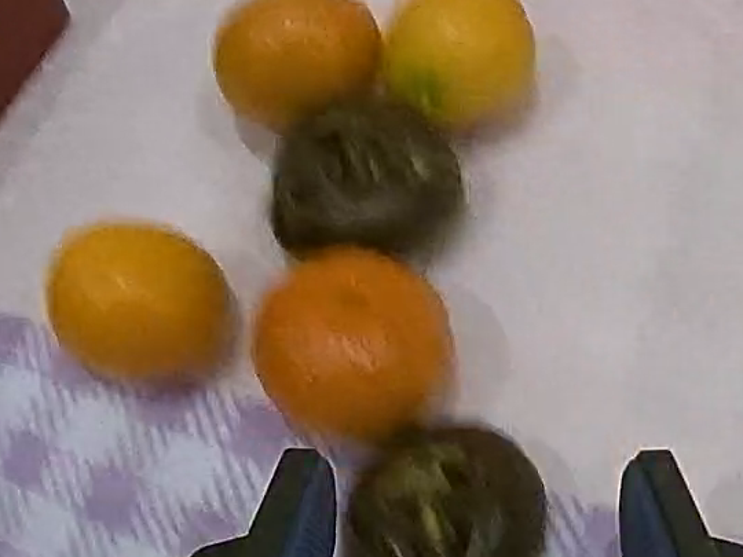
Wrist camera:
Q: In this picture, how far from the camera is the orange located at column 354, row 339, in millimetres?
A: 152
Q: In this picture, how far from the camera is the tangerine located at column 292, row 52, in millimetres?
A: 189
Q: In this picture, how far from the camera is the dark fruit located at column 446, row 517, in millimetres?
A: 141
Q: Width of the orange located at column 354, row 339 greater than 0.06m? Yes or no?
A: no
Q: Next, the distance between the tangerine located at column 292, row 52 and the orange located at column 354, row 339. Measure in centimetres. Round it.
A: 8
